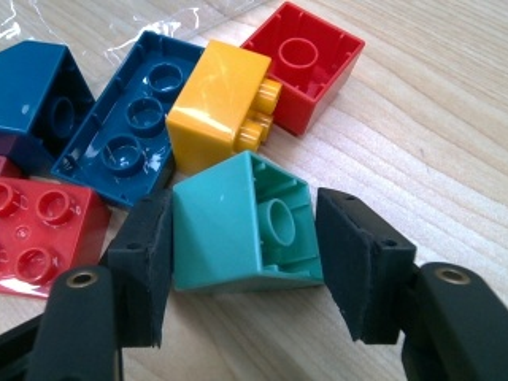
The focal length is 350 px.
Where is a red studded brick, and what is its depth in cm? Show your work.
Position in the image: (27, 234)
Opposite edges: (20, 294), (37, 181)
Span in the image = sqrt((37 - 20)^2 + (294 - 181)^2) = 114 px
Physical span ≈ 3.1 cm
Distance = focal length * physical span / span in the image = 350 * 3.1 / 114 = 9.5 cm
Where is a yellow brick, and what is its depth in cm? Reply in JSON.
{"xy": [218, 103], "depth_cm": 9.3}
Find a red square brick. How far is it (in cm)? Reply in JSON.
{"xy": [304, 59], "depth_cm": 11.6}
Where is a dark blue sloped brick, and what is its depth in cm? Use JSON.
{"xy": [15, 89], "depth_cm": 9.5}
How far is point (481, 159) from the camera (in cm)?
12.1
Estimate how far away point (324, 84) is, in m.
0.12
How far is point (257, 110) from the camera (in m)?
0.10
